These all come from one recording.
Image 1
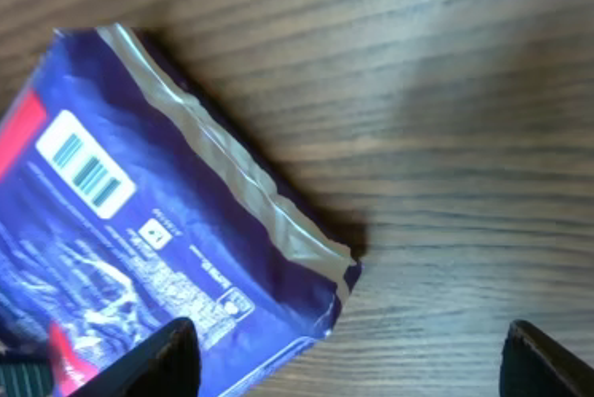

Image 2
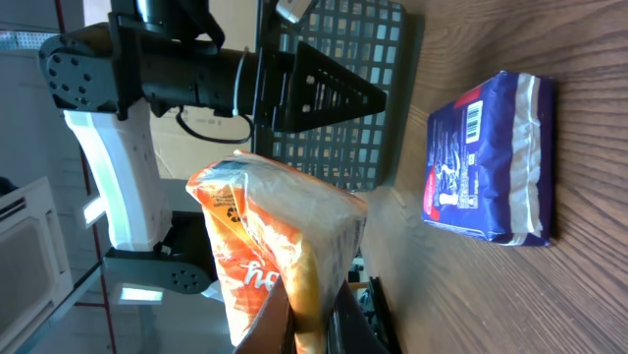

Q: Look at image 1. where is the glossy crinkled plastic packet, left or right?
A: left
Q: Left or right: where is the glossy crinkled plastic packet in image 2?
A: right
